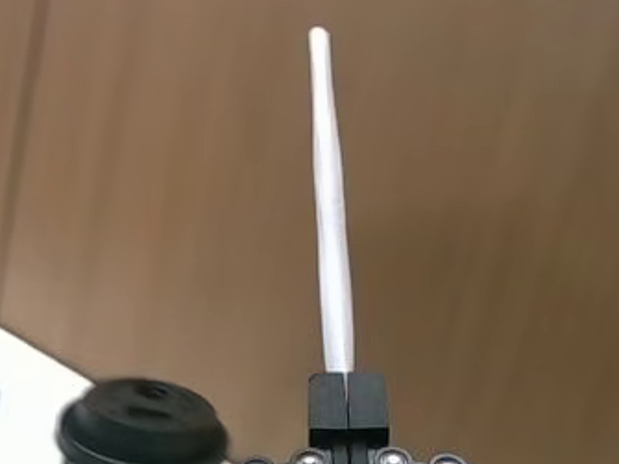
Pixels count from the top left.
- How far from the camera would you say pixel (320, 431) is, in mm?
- 159 mm
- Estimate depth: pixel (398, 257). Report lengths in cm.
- 47.3 cm
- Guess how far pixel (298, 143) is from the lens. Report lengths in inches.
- 20.3 in
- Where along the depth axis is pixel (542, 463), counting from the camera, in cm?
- 41.8 cm
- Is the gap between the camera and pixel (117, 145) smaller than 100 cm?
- Yes
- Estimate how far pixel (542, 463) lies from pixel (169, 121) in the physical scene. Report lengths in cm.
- 37.5 cm
